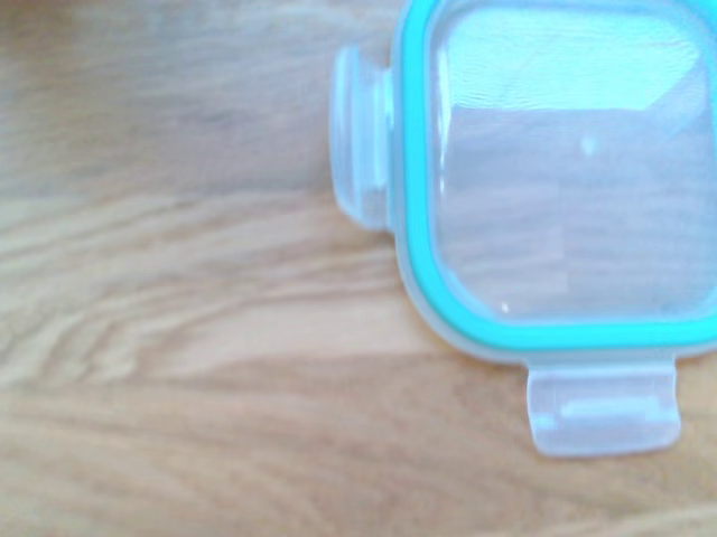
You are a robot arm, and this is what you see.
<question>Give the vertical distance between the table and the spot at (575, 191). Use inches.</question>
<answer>0.0 in.</answer>
